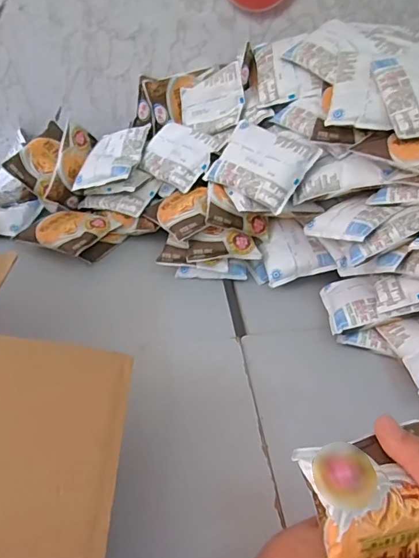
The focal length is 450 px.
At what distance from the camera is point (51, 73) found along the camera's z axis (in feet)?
2.32

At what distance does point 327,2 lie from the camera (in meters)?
0.69

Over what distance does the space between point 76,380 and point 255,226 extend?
0.34 m

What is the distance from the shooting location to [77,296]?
58.6 centimetres

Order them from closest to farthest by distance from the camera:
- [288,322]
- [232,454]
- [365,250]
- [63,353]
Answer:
[63,353]
[232,454]
[365,250]
[288,322]

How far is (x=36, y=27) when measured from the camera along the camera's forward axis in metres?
0.67

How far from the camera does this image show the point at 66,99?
2.407ft

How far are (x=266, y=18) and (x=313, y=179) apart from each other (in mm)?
314

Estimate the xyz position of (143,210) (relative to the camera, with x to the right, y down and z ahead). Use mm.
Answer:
(-96, -99, 663)

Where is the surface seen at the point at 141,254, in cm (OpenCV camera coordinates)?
(-9.8, -3.5, 65.6)

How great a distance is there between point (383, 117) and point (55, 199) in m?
0.46

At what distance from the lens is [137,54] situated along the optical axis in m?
0.71

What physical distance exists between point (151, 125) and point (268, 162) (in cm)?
24.0

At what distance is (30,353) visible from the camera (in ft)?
1.23

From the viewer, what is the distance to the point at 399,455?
289 mm

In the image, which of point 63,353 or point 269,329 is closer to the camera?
point 63,353

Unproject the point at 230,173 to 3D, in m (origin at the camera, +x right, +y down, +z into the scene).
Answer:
(0.027, -0.136, 0.585)

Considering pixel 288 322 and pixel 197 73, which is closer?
pixel 288 322

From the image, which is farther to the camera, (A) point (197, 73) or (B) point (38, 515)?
(A) point (197, 73)

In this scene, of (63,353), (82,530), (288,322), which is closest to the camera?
(82,530)

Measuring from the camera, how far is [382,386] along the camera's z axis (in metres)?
0.50

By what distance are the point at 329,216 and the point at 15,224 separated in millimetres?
464

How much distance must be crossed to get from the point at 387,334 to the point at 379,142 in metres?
0.22
